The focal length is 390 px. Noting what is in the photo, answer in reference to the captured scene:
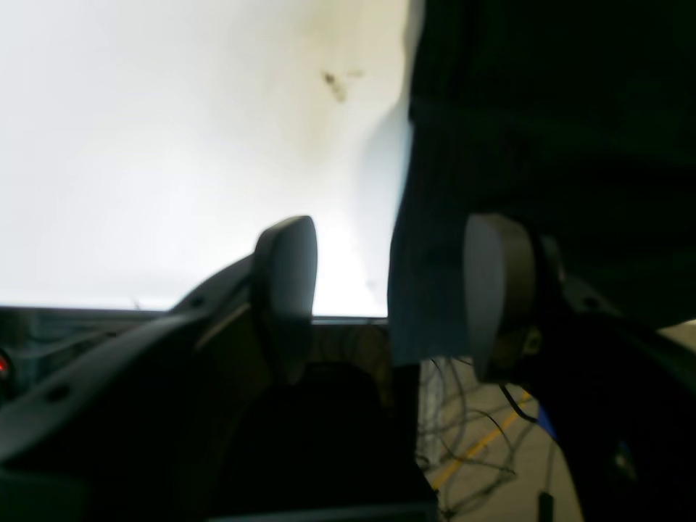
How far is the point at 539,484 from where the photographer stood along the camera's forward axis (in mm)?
976

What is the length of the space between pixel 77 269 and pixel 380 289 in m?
0.113

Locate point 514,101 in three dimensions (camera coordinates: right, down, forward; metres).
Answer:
(0.077, -0.074, 0.174)

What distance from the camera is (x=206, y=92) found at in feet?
0.524

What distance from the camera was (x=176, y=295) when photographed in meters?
0.161

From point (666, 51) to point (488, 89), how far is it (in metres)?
0.107

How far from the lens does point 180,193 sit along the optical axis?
160 millimetres

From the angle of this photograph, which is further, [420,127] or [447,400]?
[447,400]

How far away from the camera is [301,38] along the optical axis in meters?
0.162

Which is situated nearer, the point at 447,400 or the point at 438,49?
the point at 438,49

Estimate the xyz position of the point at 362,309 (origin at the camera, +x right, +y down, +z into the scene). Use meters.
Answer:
(0.007, 0.020, 0.167)

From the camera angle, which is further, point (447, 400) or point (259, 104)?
point (447, 400)

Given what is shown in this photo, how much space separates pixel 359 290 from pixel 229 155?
0.241 ft

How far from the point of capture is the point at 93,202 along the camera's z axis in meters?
0.157

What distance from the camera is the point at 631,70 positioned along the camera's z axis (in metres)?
0.182

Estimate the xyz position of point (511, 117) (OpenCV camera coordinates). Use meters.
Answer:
(0.075, -0.067, 0.174)

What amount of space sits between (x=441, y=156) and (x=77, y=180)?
5.48 inches

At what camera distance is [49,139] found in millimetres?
155

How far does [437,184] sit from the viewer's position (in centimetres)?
17.0

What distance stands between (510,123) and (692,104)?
10.9 centimetres
